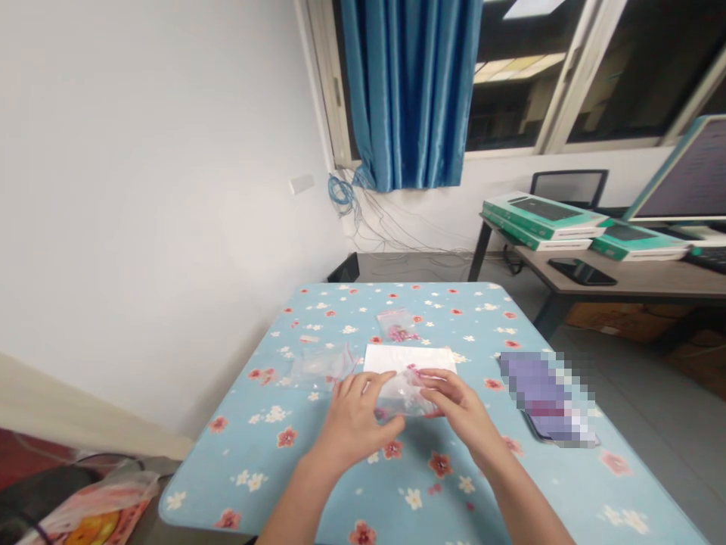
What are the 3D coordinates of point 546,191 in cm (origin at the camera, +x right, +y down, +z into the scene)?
(139.9, -82.3, 186.0)

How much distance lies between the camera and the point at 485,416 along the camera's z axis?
275mm

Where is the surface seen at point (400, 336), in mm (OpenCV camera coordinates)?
(80, 180, 510)

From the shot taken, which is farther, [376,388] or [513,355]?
[513,355]

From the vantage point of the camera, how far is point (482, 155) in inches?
80.56

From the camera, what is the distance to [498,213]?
101.7 cm

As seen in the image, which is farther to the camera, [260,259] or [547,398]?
[260,259]

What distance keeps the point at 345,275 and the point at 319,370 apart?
1.07 meters

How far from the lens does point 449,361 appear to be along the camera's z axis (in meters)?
0.46

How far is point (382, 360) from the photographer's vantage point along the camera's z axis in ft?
1.53

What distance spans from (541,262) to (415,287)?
362 mm

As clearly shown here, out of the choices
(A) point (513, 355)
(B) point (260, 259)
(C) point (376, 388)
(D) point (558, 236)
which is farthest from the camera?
(B) point (260, 259)

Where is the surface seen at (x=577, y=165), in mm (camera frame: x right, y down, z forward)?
(1498, -994, 1700)

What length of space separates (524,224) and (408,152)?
1228mm

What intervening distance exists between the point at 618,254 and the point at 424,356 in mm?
671

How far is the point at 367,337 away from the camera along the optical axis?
529 millimetres

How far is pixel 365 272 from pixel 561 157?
5.997ft

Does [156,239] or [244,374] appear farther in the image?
[156,239]

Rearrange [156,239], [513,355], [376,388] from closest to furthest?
[376,388]
[513,355]
[156,239]

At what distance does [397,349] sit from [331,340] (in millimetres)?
145

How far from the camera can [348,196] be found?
1.93 m

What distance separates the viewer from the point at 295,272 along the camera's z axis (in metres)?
1.20

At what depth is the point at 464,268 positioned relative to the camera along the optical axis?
6.511 ft
